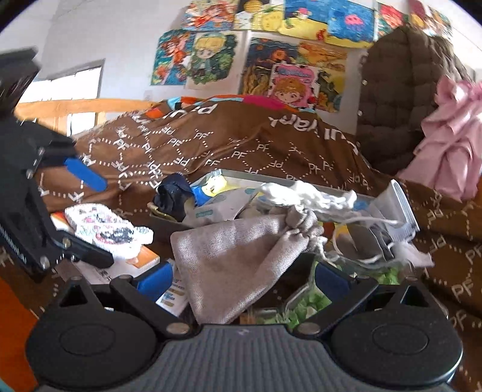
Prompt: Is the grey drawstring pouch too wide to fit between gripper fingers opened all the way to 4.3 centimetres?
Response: yes

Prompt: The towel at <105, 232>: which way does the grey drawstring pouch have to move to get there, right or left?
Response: left

